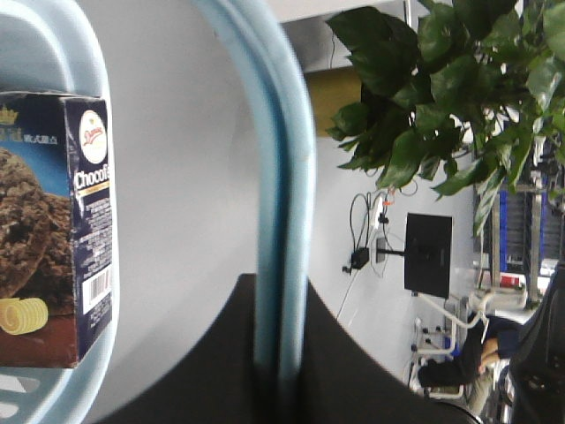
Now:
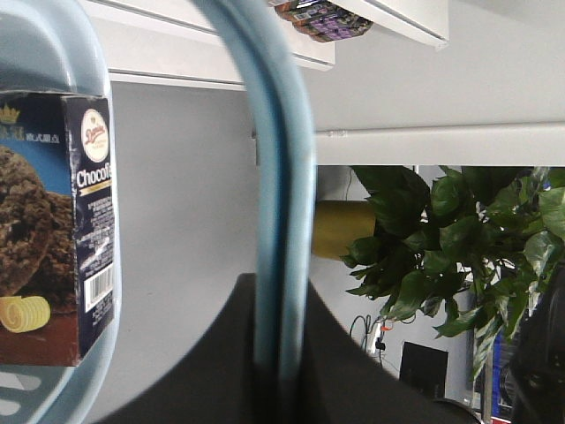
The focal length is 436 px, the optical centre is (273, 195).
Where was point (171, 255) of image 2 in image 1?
[126, 147]
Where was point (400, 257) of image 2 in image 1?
[391, 121]
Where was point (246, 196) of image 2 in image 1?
[208, 74]
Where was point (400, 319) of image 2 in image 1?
[397, 187]
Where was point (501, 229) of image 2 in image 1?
[502, 70]
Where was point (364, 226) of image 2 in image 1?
[350, 93]
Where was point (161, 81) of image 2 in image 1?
out of view
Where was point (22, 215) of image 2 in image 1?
moved
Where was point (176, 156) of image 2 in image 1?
[106, 29]
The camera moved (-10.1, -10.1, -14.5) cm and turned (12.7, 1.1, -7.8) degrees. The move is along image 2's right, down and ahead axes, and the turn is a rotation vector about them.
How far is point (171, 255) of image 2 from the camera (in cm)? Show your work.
In image 1: (126, 147)
Lens distortion: small
Without the rotation = (126, 147) rotated by (-12.7, -1.1, 7.8) degrees = (119, 224)
Shift in x = 119 - 171 = -52 px
Pixels from centre = 119 - 273 = -154 px
Depth = (focal length * move right - pixels from centre * move ahead) / shift = (436 * (-10.1) - (-154) * (-14.5)) / (-52) = (-4403.6 - 2233) / (-52) = -6636.6 / (-52) = 127.6 cm
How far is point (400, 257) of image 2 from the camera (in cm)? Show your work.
In image 1: (391, 121)
Lens distortion: small
Without the rotation = (391, 121) rotated by (-12.7, -1.1, 7.8) degrees = (383, 234)
Shift in y = 234 - 257 = -23 px
Pixels from centre = 234 - 195 = 39 px
Depth = (focal length * move down - pixels from centre * move ahead) / shift = (436 * (-10.1) - 39 * (-14.5)) / (-23) = (-4403.6 - (-565.5)) / (-23) = -3838.1 / (-23) = 166.9 cm
